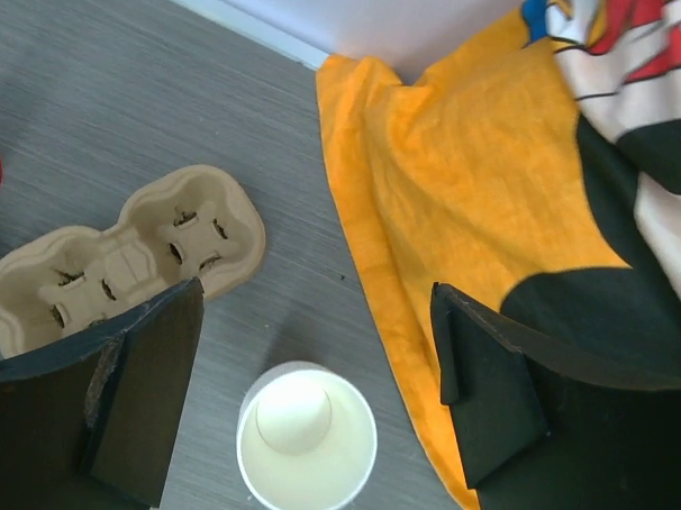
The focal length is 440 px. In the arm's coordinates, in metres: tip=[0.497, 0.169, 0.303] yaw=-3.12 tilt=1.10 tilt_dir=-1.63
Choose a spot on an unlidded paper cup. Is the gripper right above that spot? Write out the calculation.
Unlidded paper cup: pixel (305, 433)
Going straight down, the gripper lands at: (272, 323)
Gap right in the image ≈ 0.015 m
Gap up in the image ≈ -0.072 m
Image right, in the arm's axes = (cos(yaw), sin(yaw)) = (cos(-3.12), sin(-3.12)) = (-1.000, -0.022)
Image up, in the arm's axes = (-sin(yaw), cos(yaw)) = (0.022, -1.000)
Move = gap right × image right + gap up × image up = 0.015 × (-1.000, -0.022) + (-0.072) × (0.022, -1.000) = (-0.017, 0.072) m
New position = tip + move = (0.497, 0.169) + (-0.017, 0.072) = (0.480, 0.241) m
Length of the move = √((-0.017)² + 0.072²) = 0.074 m
Lined up (within 0.02 m)? 0.074 ≥ 0.02, so no
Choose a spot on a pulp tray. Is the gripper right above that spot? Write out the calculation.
Pulp tray: pixel (118, 263)
Going straight down, the gripper lands at: (272, 323)
Gap right in the image ≈ -0.124 m
Gap up in the image ≈ 0.041 m
Image right, in the arm's axes = (cos(yaw), sin(yaw)) = (cos(-3.12), sin(-3.12)) = (-1.000, -0.022)
Image up, in the arm's axes = (-sin(yaw), cos(yaw)) = (0.022, -1.000)
Move = gap right × image right + gap up × image up = -0.124 × (-1.000, -0.022) + 0.041 × (0.022, -1.000) = (0.125, -0.038) m
New position = tip + move = (0.497, 0.169) + (0.125, -0.038) = (0.622, 0.131) m
Length of the move = √(0.125² + (-0.038)²) = 0.131 m
Lined up (within 0.02 m)? 0.131 ≥ 0.02, so no
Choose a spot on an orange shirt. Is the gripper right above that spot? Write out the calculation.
Orange shirt: pixel (469, 173)
Going straight down, the gripper lands at: (272, 323)
Gap right in the image ≈ 0.130 m
Gap up in the image ≈ 0.103 m
Image right, in the arm's axes = (cos(yaw), sin(yaw)) = (cos(-3.12), sin(-3.12)) = (-1.000, -0.022)
Image up, in the arm's axes = (-sin(yaw), cos(yaw)) = (0.022, -1.000)
Move = gap right × image right + gap up × image up = 0.130 × (-1.000, -0.022) + 0.103 × (0.022, -1.000) = (-0.128, -0.106) m
New position = tip + move = (0.497, 0.169) + (-0.128, -0.106) = (0.369, 0.063) m
Length of the move = √((-0.128)² + (-0.106)²) = 0.166 m
Lined up (within 0.02 m)? 0.166 ≥ 0.02, so no
